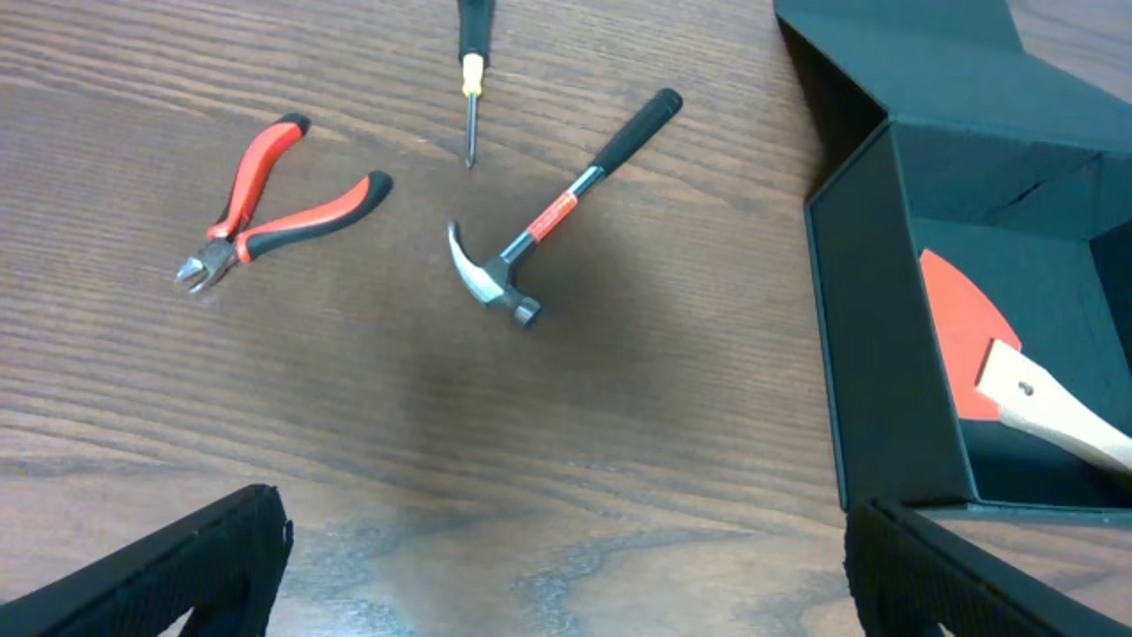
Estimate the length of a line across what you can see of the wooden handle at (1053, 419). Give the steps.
Physical size ≈ 2.8 cm
Edges: (1041, 438), (1071, 394)
Size in the image = sqrt((1071 - 1041)^2 + (438 - 394)^2) = 53 px
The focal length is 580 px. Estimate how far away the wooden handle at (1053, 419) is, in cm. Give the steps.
Depth = focal length * physical size / size in the image = 580 * 2.8 / 53 = 30.6 cm
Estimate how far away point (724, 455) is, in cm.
28.6
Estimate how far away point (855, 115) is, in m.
0.382
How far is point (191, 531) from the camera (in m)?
0.074
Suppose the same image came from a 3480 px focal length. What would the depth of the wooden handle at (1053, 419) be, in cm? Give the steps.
Depth = focal length * physical size / size in the image = 3480 * 2.8 / 53 = 183.8 cm
